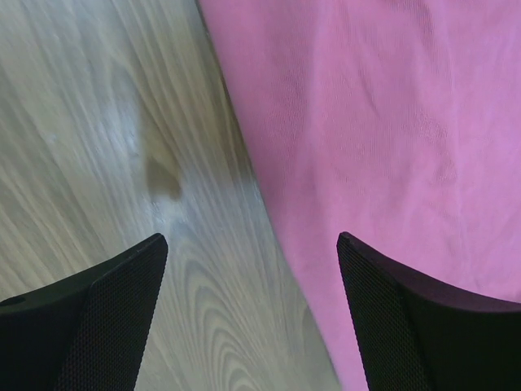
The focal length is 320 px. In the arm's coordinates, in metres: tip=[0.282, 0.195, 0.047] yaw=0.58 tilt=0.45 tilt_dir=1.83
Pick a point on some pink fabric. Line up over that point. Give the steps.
Pink fabric: at (377, 106)
Spot straight below the gripper: (243, 209)
Offset right in the picture ~ 0.068 m
Offset up in the picture ~ 0.055 m
Picture right, in the arm's axes = (cos(yaw), sin(yaw)) = (cos(0.58), sin(0.58)) = (0.836, 0.548)
Picture up, in the arm's axes = (-sin(yaw), cos(yaw)) = (-0.548, 0.836)
Move = offset right * picture right + offset up * picture up = 0.068 * (0.836, 0.548) + 0.055 * (-0.548, 0.836) = (0.027, 0.083) m
Target = tip + move = (0.282, 0.195) + (0.027, 0.083) = (0.309, 0.278) m
Length of the move = sqrt(0.027**2 + 0.083**2) = 0.087 m
Lined up before moving (within 0.02 m)? 0.087 >= 0.02, so no
